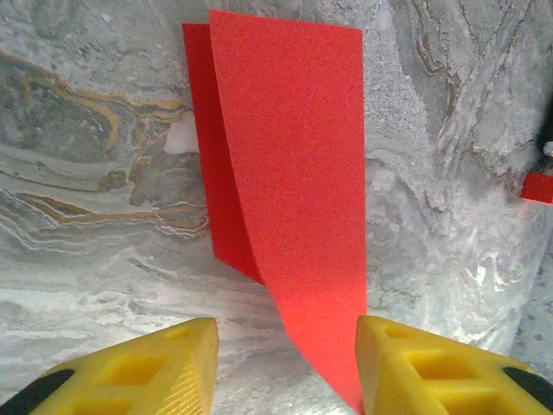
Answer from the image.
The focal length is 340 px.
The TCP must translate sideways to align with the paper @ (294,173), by 0.4 centimetres right.
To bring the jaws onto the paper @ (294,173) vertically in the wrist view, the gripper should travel 1.7 centimetres up.
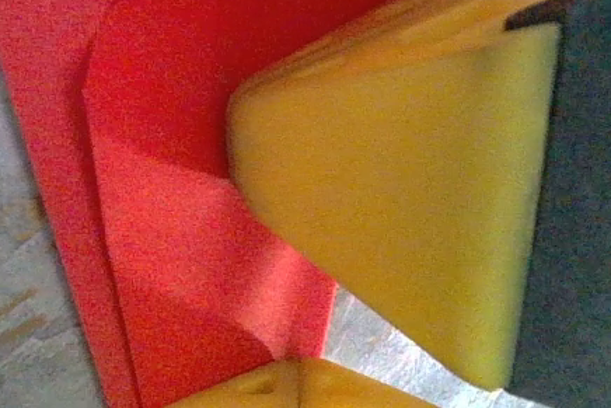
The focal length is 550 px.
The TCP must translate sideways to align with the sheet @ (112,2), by 2.0 centimetres left.
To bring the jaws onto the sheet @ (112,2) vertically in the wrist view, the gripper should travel 6.4 centimetres up.
